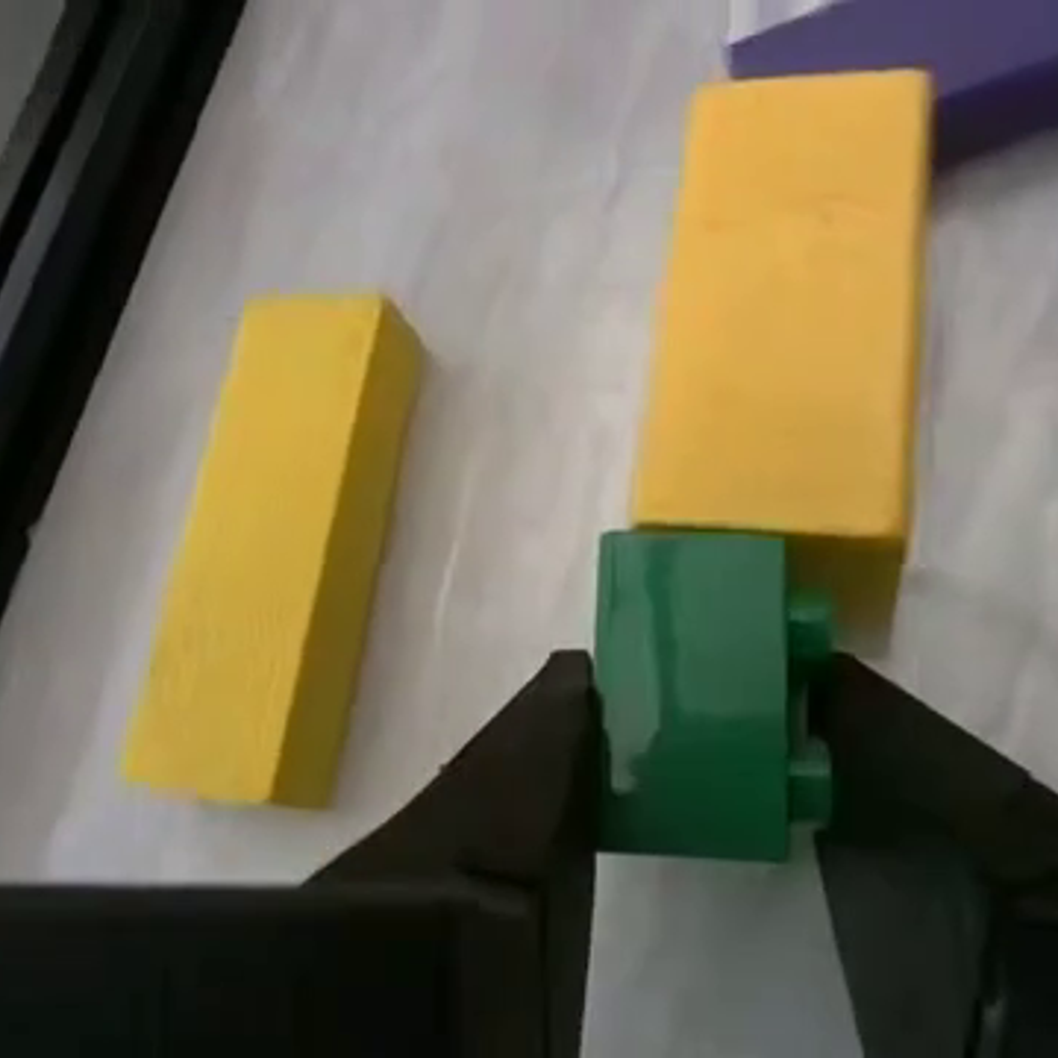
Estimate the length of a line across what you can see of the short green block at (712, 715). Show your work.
Real span ≈ 3.2 cm
Edges: (710, 855), (716, 529)
Apparent span = sqrt((716 - 710)^2 + (855 - 529)^2) = 326 px
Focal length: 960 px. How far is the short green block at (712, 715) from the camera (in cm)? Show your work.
Depth = focal length * real span / apparent span = 960 * 3.2 / 326 = 9.4 cm
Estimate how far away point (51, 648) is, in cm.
15.6
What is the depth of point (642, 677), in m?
0.09
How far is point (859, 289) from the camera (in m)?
0.10
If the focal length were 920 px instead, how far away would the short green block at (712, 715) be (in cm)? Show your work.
Depth = focal length * real span / apparent span = 920 * 3.2 / 326 = 9.0 cm
